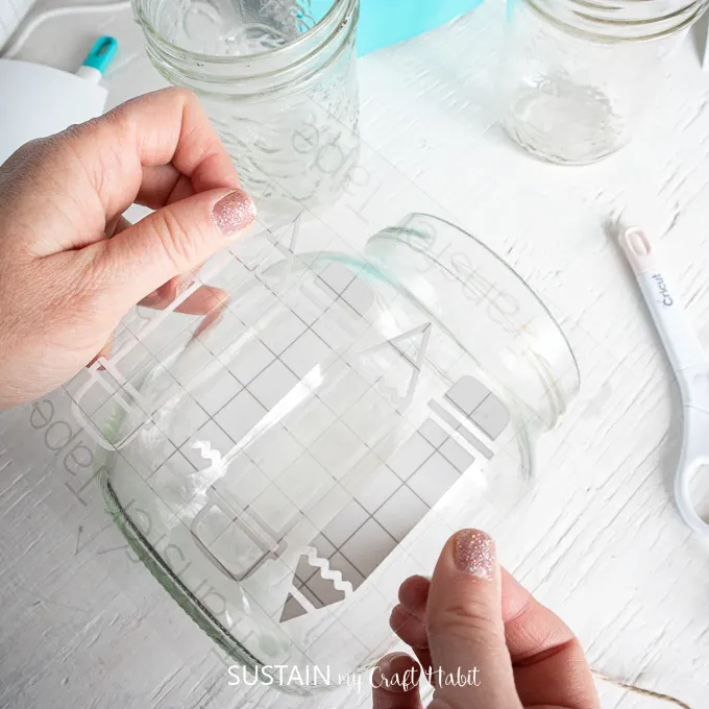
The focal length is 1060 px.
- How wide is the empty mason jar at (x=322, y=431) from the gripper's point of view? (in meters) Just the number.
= 0.102
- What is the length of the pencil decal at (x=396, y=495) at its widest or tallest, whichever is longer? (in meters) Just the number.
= 0.083
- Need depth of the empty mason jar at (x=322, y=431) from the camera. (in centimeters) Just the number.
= 28.7
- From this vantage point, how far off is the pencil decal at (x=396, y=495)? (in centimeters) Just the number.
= 28.1
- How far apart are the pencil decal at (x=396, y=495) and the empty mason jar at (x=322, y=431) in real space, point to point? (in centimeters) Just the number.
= 2.7
